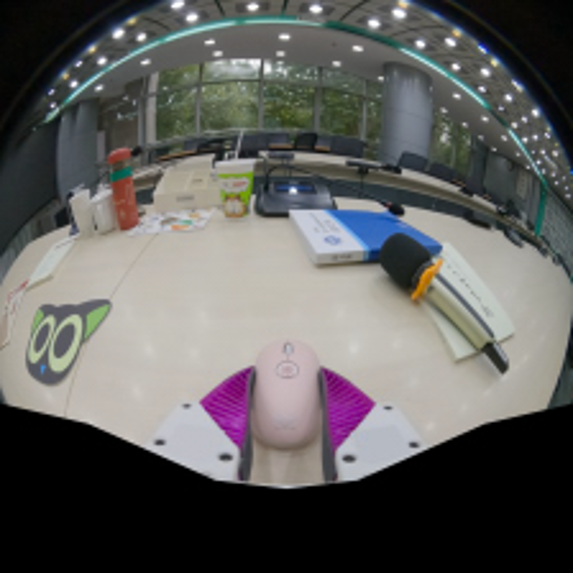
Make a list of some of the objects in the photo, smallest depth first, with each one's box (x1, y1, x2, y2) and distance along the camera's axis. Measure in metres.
- black foam microphone: [379, 233, 509, 373], 0.273 m
- red bottle: [107, 148, 138, 230], 0.360 m
- blue and white box: [289, 210, 443, 266], 0.381 m
- green snack cup: [215, 161, 256, 220], 0.417 m
- beige storage box: [153, 153, 220, 212], 0.548 m
- black office chair: [294, 133, 317, 151], 2.349 m
- black office chair: [330, 136, 366, 159], 2.526 m
- black office chair: [399, 151, 427, 171], 2.589 m
- black office chair: [427, 161, 455, 182], 2.817 m
- black office chair: [184, 138, 207, 151], 3.291 m

